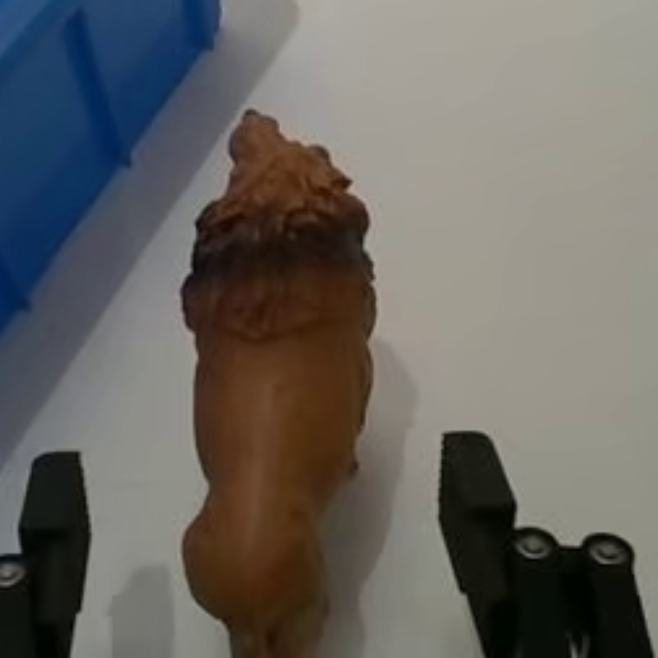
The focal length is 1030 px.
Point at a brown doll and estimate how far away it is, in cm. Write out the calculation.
Location: (280, 298)
Edges: (194, 402), (366, 402)
Size in the image = 366 − 194 = 172 px
True size ≈ 2.9 cm
Distance from the camera = focal length × true size ÷ size in the image = 1030 × 2.9 ÷ 172 = 17.4 cm
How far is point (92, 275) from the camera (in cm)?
24.9
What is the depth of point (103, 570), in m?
0.205
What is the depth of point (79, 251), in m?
0.253
